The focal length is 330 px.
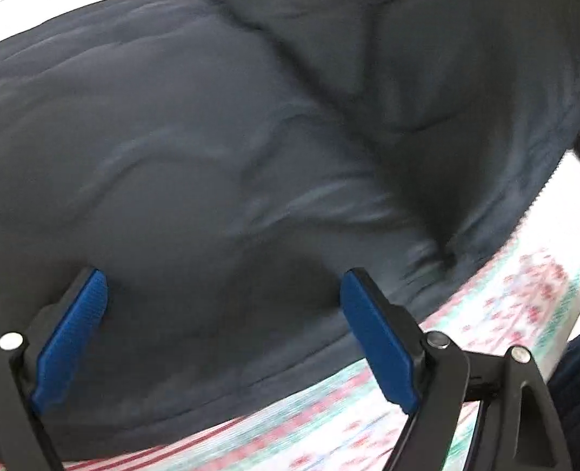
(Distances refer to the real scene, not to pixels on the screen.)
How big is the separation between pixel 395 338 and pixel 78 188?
132 millimetres

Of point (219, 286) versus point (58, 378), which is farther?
point (219, 286)

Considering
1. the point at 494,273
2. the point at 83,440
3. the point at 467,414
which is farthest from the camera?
the point at 494,273

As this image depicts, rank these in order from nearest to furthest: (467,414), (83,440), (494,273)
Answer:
(83,440) → (467,414) → (494,273)

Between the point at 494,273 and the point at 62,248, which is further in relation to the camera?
the point at 494,273

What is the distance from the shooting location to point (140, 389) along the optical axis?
0.097m

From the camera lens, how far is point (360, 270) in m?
0.114

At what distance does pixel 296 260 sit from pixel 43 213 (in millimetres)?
109

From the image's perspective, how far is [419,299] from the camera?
0.134 metres

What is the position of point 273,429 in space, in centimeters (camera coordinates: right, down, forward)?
(-0.3, 7.3, 11.0)

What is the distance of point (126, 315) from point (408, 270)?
0.111 metres

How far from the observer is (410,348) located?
0.077m

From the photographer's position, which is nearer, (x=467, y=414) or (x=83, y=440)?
(x=83, y=440)

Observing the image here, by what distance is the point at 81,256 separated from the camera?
0.111 meters

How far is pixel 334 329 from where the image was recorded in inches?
4.70

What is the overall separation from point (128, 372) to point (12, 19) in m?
0.489

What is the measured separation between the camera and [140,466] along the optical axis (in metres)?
0.094

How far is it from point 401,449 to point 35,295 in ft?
0.424

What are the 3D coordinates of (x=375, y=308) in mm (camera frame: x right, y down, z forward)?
(26, 22, 96)

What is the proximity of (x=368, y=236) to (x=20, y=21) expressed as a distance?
18.98 inches

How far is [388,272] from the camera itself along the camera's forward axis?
13.0 centimetres

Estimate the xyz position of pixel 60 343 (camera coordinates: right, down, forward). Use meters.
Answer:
(-0.055, 0.030, 0.066)

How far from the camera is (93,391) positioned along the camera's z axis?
0.092 meters
